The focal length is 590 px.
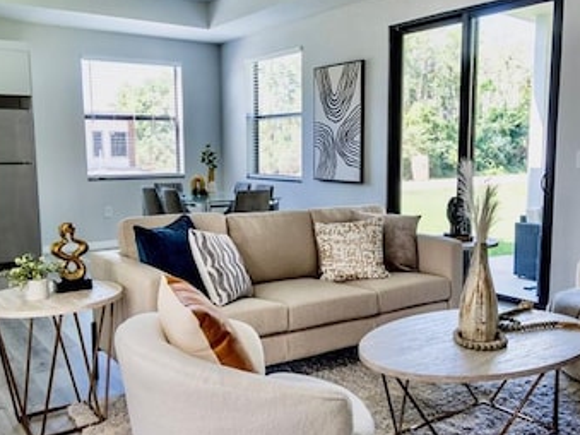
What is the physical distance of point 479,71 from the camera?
15.4ft

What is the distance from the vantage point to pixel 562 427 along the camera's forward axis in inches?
97.7

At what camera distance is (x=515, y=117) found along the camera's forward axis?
4497 millimetres

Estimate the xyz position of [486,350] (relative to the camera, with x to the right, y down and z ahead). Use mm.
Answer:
(751, 506, 2230)

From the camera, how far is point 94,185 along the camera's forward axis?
23.7 ft

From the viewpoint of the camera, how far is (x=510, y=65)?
450 cm

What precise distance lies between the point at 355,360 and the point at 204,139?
5176 mm

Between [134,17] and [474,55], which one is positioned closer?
[474,55]

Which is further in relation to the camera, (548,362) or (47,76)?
(47,76)

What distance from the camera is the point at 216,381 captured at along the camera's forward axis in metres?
1.40

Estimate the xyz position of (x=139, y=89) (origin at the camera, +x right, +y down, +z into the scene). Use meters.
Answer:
(-1.86, -1.58, 7.46)

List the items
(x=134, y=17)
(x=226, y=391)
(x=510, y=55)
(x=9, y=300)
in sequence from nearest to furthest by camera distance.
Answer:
(x=226, y=391) < (x=9, y=300) < (x=510, y=55) < (x=134, y=17)

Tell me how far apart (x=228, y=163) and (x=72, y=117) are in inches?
79.6

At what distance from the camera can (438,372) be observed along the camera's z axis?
2.02m

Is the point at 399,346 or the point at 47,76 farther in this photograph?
the point at 47,76

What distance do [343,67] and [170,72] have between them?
2.78m

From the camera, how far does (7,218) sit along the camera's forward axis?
19.9 feet

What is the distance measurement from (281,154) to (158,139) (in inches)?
68.1

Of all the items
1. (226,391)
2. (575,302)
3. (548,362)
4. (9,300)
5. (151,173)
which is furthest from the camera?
(151,173)

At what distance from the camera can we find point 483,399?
108 inches

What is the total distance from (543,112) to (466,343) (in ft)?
8.67

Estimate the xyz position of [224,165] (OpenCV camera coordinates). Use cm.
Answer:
(-87, -70, 808)

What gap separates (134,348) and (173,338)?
122 mm
